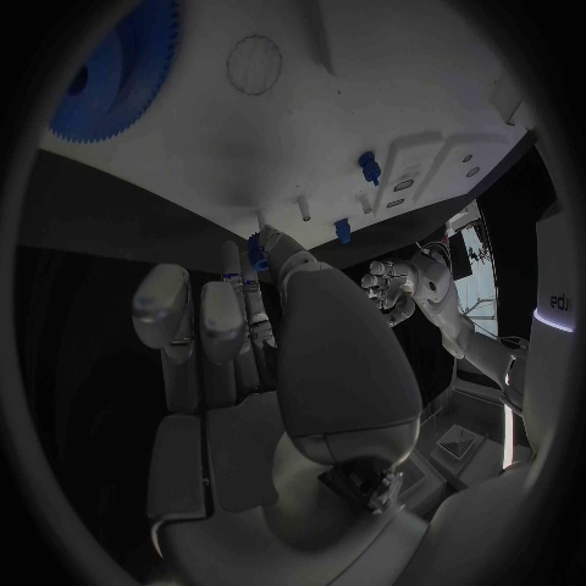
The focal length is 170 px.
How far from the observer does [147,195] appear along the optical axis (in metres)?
0.09

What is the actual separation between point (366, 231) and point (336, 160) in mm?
229

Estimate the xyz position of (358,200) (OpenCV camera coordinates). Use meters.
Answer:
(0.090, -0.093, 0.188)

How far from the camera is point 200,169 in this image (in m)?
0.09

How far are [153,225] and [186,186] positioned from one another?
0.183 ft

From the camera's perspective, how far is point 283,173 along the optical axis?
0.12 meters

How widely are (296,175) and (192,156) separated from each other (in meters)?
0.08

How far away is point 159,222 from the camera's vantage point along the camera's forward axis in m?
0.12

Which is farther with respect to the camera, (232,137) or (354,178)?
(354,178)

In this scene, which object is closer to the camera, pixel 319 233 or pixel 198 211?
pixel 198 211

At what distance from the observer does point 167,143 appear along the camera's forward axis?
0.06 metres

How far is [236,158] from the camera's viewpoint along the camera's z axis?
9.4 cm

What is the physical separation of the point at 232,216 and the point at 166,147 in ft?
0.30

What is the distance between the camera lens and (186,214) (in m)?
0.13

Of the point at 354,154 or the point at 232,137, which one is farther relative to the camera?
the point at 354,154

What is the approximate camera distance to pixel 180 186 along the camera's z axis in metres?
0.10

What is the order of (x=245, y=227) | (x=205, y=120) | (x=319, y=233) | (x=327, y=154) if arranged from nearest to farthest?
(x=205, y=120)
(x=327, y=154)
(x=245, y=227)
(x=319, y=233)

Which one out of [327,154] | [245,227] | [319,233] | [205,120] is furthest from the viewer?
[319,233]

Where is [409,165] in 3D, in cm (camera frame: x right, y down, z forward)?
(11.9, -10.0, 11.7)

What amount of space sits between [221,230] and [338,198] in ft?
0.45

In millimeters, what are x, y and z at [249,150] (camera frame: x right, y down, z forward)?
(-26, -75, 93)

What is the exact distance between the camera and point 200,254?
204mm

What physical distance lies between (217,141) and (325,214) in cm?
15.7
